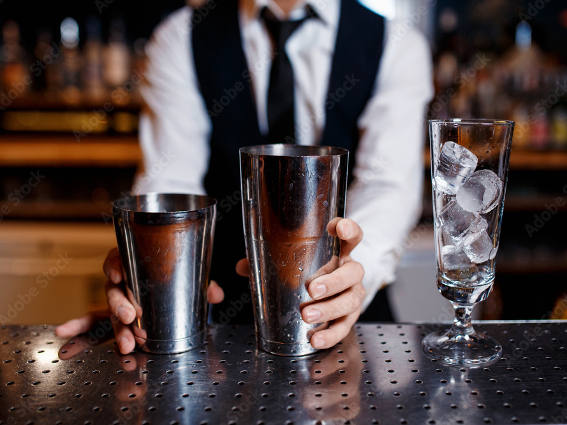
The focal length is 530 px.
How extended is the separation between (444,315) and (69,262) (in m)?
1.98

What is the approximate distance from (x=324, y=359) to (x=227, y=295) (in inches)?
38.2

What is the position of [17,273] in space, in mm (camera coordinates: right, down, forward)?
(-1448, 333, 2850)

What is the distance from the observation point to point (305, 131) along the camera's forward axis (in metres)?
1.56

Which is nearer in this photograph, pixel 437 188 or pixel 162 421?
pixel 162 421

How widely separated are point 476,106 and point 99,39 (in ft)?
7.45

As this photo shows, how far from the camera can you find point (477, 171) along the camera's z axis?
2.24 feet

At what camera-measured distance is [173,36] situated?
1.57 m

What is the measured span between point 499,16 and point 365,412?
325 cm

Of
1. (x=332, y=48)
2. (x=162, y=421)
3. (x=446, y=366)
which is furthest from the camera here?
(x=332, y=48)

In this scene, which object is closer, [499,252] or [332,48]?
[332,48]

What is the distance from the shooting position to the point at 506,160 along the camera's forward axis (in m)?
0.70

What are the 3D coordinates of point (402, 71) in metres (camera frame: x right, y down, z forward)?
(0.34, -0.40, 1.50)

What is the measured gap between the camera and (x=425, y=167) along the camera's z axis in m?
2.74

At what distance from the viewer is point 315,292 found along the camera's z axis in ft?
2.29

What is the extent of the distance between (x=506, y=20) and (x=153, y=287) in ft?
10.5

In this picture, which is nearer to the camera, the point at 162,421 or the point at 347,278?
the point at 162,421

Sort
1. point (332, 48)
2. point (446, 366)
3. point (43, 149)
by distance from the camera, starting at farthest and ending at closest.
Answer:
1. point (43, 149)
2. point (332, 48)
3. point (446, 366)

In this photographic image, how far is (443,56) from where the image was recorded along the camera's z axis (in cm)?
304

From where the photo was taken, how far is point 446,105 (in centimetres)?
291

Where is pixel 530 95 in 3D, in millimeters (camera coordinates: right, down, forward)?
(1351, -639, 2895)

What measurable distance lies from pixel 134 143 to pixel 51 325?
6.82 feet

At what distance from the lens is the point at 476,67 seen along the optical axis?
9.75 ft
